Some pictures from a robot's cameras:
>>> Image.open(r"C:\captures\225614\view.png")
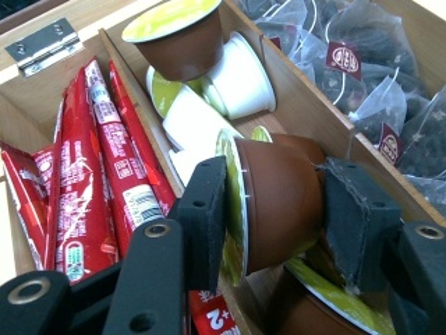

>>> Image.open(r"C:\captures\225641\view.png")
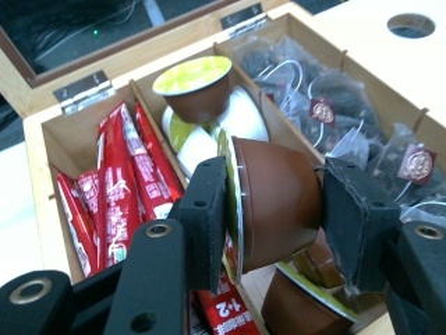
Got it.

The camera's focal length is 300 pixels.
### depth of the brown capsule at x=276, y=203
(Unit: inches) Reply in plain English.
Looking through the camera, the brown capsule at x=276, y=203 is about 3.5 inches away.

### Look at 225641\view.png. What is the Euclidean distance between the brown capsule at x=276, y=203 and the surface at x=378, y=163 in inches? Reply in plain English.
The straight-line distance between the brown capsule at x=276, y=203 and the surface at x=378, y=163 is 4.7 inches.

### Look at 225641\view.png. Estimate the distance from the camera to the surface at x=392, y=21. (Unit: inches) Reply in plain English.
Looking through the camera, the surface at x=392, y=21 is about 13.1 inches away.

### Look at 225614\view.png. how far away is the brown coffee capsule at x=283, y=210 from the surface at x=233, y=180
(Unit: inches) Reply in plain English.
The straight-line distance between the surface at x=233, y=180 and the brown coffee capsule at x=283, y=210 is 0.7 inches.

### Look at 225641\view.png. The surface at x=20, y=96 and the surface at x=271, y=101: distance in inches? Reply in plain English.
Between the surface at x=20, y=96 and the surface at x=271, y=101, the distance is 6.8 inches.

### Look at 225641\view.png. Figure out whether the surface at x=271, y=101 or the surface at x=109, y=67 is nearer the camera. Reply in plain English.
In the comparison between the surface at x=109, y=67 and the surface at x=271, y=101, the closer to the camera is the surface at x=271, y=101.

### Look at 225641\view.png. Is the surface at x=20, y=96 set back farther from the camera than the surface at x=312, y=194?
yes

